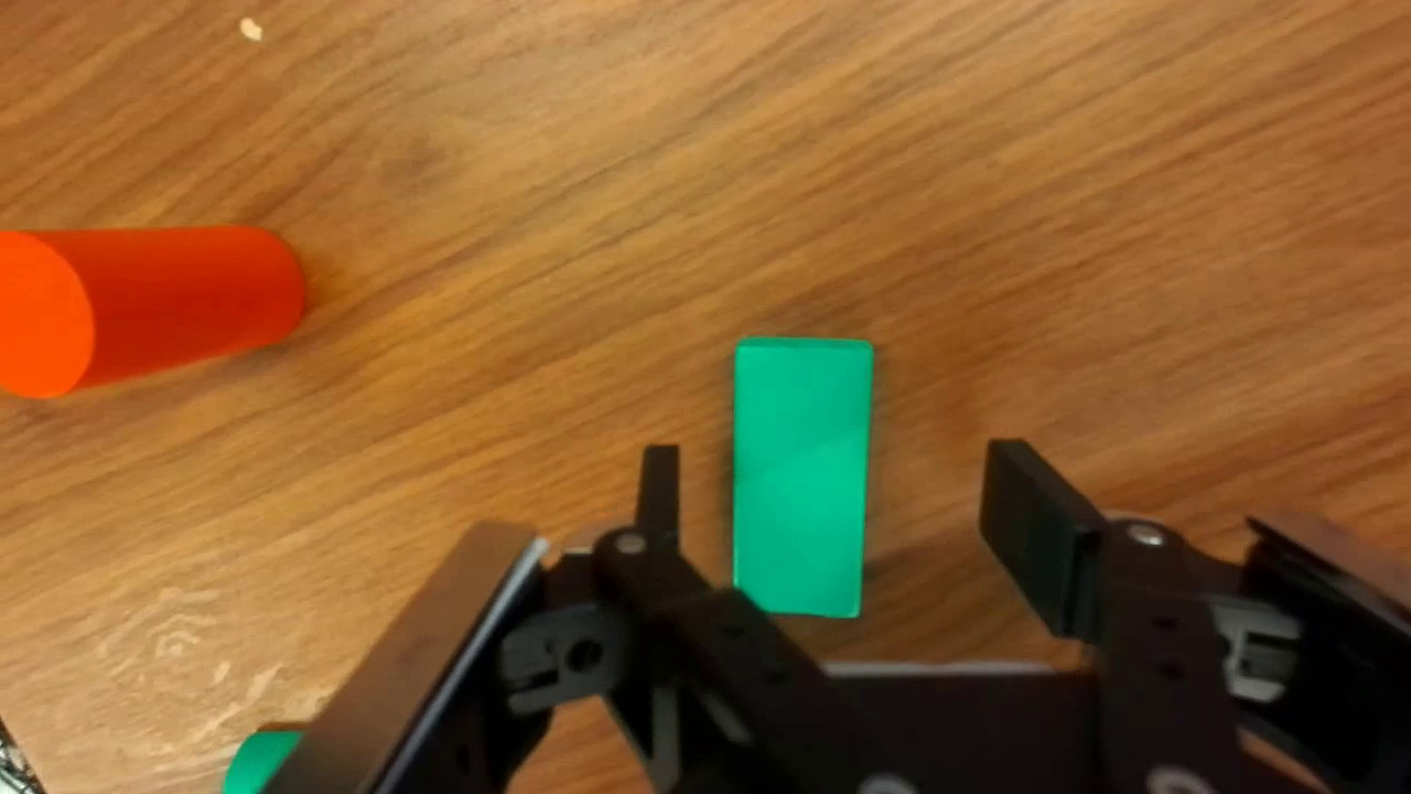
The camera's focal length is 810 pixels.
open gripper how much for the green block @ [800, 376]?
0.027 m.
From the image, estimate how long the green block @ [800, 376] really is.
0.058 m.
